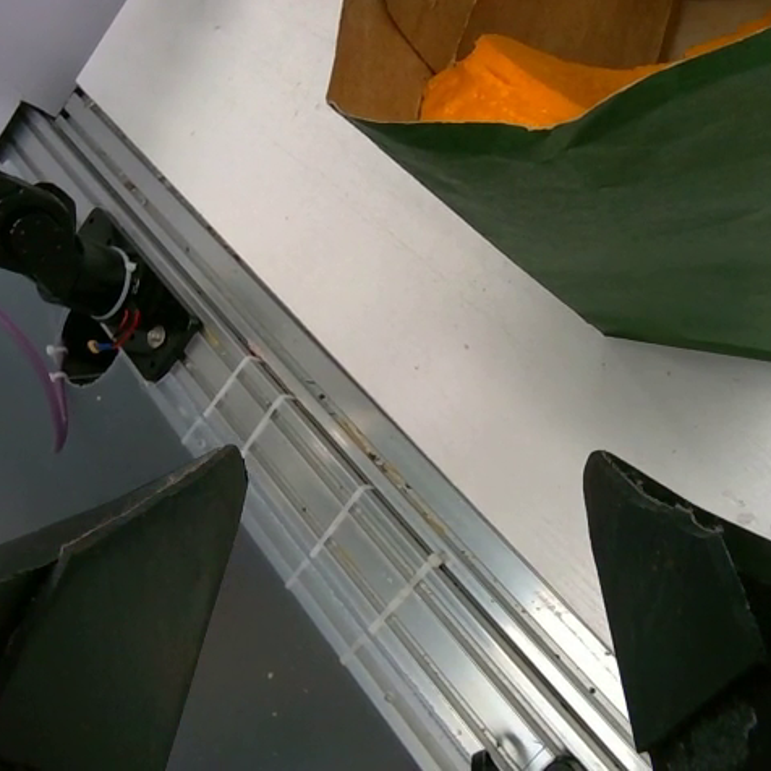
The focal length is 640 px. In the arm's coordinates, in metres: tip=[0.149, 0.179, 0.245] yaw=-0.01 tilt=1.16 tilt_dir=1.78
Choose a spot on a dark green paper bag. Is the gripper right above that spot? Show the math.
Dark green paper bag: pixel (692, 212)
Going straight down, the gripper lands at: (613, 505)
Gap right in the image ≈ 0.065 m
Gap up in the image ≈ 0.060 m
Image right, in the arm's axes = (cos(yaw), sin(yaw)) = (cos(-0.01), sin(-0.01)) = (1.000, -0.010)
Image up, in the arm's axes = (-sin(yaw), cos(yaw)) = (0.010, 1.000)
Move = gap right × image right + gap up × image up = 0.065 × (1.000, -0.010) + 0.060 × (0.010, 1.000) = (0.066, 0.059) m
New position = tip + move = (0.149, 0.179) + (0.066, 0.059) = (0.215, 0.238) m
Length of the move = √(0.066² + 0.059²) = 0.089 m
Lined up (within 0.02 m)? 0.089 ≥ 0.02, so no
